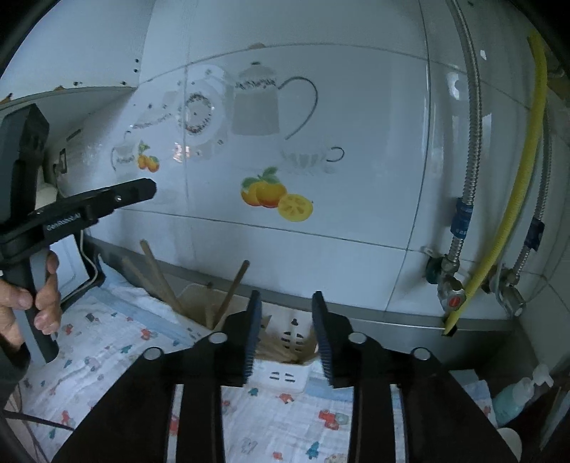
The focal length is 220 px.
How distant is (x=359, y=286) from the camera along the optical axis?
300mm

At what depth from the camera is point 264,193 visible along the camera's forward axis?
28.3 cm

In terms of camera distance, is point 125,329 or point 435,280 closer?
point 435,280

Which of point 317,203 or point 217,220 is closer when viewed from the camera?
point 317,203

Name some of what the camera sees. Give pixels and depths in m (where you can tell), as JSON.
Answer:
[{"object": "yellow hose", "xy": [513, 199]}, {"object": "counter", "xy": [392, 317], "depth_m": 0.293}, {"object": "wooden handles", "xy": [228, 296], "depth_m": 0.245}, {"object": "cloth", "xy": [107, 338], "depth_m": 0.317}, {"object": "holder", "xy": [285, 360], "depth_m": 0.235}]

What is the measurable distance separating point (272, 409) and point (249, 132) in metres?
0.391

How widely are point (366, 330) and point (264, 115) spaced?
336mm

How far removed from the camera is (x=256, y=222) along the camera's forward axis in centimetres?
30.5

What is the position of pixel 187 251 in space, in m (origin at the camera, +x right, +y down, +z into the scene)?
(-0.176, 0.017, 0.372)

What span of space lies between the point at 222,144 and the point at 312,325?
27.0 centimetres

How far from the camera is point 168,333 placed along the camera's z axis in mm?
368

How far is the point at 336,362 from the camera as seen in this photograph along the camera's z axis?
0.075 metres

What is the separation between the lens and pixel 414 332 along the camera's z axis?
278mm

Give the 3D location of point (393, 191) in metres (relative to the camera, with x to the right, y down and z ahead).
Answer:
(0.130, -0.061, 0.233)

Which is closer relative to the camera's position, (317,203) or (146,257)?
(146,257)

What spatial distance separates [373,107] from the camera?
199 mm

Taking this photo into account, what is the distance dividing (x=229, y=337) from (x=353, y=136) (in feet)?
0.767

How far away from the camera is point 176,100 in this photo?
25.4 cm
